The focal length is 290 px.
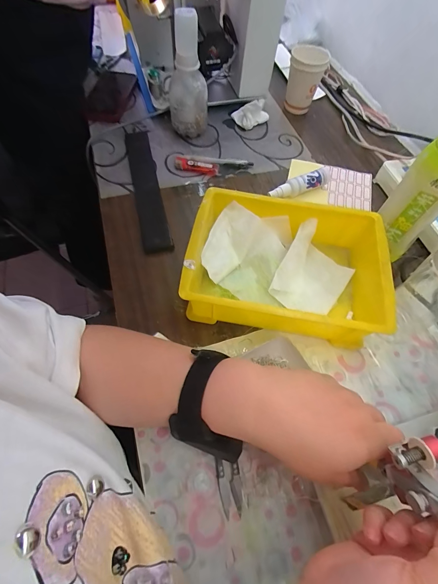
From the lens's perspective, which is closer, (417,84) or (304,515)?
(304,515)

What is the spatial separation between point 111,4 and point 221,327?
0.917m

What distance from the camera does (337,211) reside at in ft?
1.277

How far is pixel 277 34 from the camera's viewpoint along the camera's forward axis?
1.711 ft

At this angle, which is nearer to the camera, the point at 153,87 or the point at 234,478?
the point at 234,478

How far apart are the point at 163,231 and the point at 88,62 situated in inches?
17.80

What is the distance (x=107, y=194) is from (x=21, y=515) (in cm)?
43.1

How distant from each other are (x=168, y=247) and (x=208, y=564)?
0.365m

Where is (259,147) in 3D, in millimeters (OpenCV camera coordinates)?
(79, -283, 560)

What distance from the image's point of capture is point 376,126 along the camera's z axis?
0.598 metres

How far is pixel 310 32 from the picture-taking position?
0.721 m

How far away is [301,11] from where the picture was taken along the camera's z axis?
73.4cm

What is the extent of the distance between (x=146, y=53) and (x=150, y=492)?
0.756 metres

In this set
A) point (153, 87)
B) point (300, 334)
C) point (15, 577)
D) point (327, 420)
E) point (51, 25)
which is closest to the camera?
point (15, 577)

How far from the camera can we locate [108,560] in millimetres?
199

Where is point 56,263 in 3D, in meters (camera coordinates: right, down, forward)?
(-0.436, -0.076, 0.768)

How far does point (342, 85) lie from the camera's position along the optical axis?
644 millimetres

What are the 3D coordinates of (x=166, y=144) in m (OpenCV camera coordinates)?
(-0.100, -0.283, 0.547)

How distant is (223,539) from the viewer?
10.83 inches

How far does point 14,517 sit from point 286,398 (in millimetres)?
178

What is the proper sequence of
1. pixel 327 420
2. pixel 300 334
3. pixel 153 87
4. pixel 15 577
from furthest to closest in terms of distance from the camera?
1. pixel 153 87
2. pixel 300 334
3. pixel 327 420
4. pixel 15 577

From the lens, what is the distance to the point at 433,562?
0.499ft
